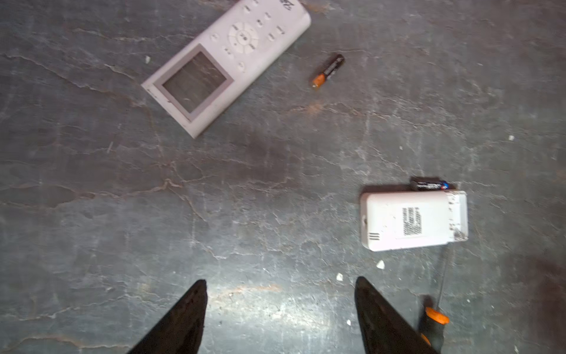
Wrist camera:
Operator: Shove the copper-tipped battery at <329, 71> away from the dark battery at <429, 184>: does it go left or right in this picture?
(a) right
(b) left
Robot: b
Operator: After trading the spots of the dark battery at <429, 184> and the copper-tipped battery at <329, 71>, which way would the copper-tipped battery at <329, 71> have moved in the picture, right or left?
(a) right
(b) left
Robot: a
